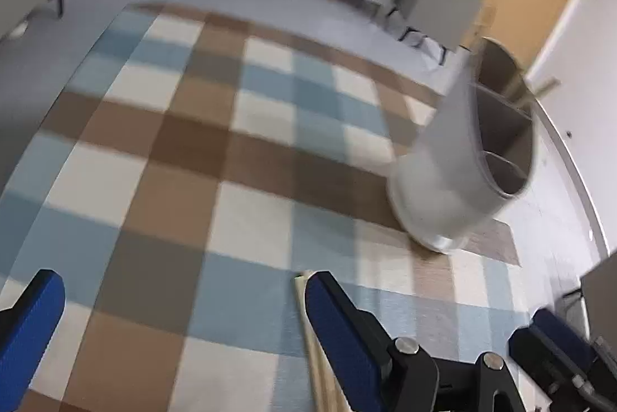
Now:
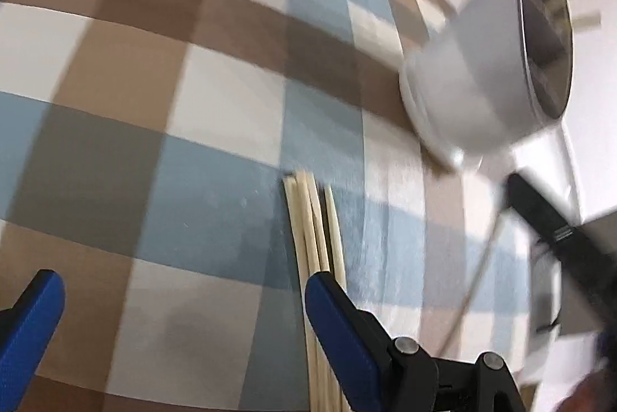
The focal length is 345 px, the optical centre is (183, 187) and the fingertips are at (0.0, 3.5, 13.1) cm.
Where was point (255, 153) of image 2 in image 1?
[272, 261]
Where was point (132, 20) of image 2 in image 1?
[177, 162]
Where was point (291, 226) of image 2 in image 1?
[301, 312]
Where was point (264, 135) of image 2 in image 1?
[278, 247]
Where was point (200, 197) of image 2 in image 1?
[233, 294]
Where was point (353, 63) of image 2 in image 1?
[348, 181]
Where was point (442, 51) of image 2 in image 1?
[416, 157]
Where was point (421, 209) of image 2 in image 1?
[409, 288]
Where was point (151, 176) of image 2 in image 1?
[196, 281]
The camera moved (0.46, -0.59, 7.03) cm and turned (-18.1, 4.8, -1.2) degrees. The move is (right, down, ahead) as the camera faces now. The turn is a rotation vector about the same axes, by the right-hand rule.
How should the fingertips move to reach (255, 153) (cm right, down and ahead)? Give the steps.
Same point in image 1: (272, 261)
Lens distortion: too large to triangulate
Estimated depth ≈ 18.0 cm
Right of the camera = (x - centre x) * depth / focal length = (255 - 183) * 18.0 / 345 = 3.8 cm
Down from the camera = (y - centre y) * depth / focal length = (153 - 187) * 18.0 / 345 = -1.8 cm
Offset = (right, down, depth) - fingertips = (3.8, -1.8, 18.0) - (0.0, 3.5, 13.1) = (3.8, -5.3, 4.9) cm
If I closed now, would that point be between the fingertips? no
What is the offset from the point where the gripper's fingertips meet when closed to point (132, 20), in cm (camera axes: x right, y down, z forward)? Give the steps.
Same point in image 1: (177, 162)
Lens distortion: too large to triangulate
Estimated depth ≈ 18.9 cm
Right of the camera ≈ -3.0 cm
Down from the camera ≈ -10.0 cm
Offset = (right, down, depth) - fingertips = (-3.0, -10.0, 18.9) - (0.0, 3.5, 13.1) = (-3.0, -13.5, 5.8) cm
If I closed now, would that point be between the fingertips? no
